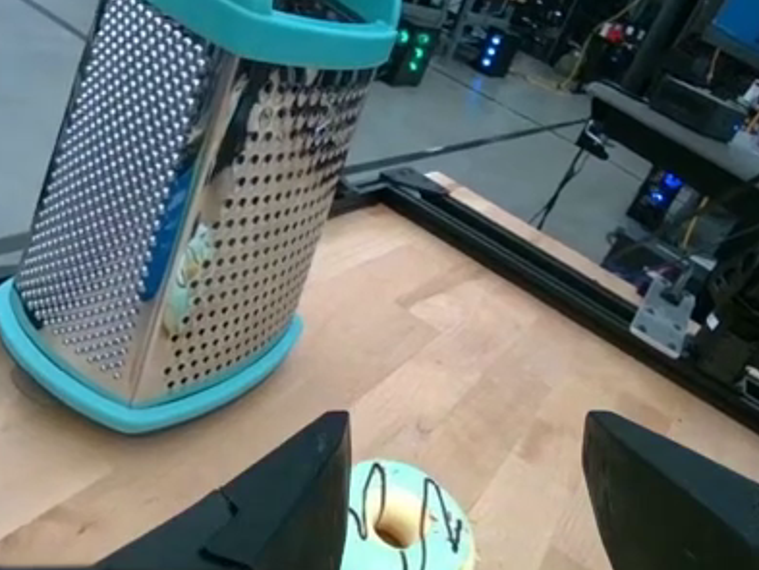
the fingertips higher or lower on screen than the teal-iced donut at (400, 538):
higher
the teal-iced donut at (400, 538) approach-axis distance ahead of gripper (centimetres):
14
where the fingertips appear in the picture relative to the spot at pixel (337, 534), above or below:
above
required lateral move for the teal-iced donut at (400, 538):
left
